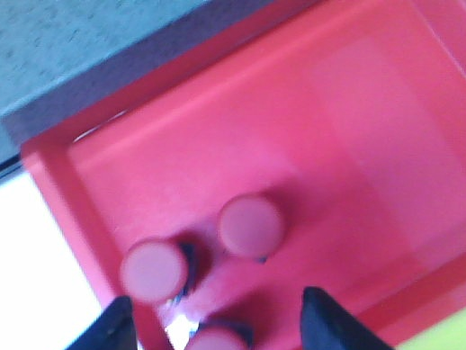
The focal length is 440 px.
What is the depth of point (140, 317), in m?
0.303
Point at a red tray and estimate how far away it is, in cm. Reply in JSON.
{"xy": [356, 114], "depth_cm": 32.9}
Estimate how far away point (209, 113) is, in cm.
33.8
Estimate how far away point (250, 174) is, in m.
0.329
